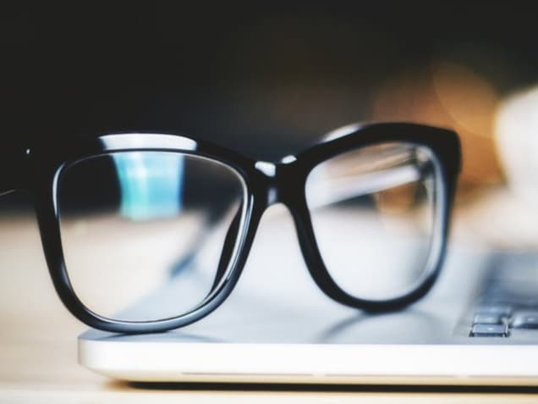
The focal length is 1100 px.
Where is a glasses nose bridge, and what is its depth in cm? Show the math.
Pixel: (276, 181)
Opposite edges: (268, 162), (285, 203)
Apparent span = √((285 − 268)² + (203 − 162)²) = 44 px
Physical span ≈ 1.3 cm
Distance = focal length × physical span / apparent span = 1100 × 1.3 / 44 = 32.5 cm
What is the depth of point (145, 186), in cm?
33.8
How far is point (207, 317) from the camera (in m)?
0.317
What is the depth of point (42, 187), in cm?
29.6
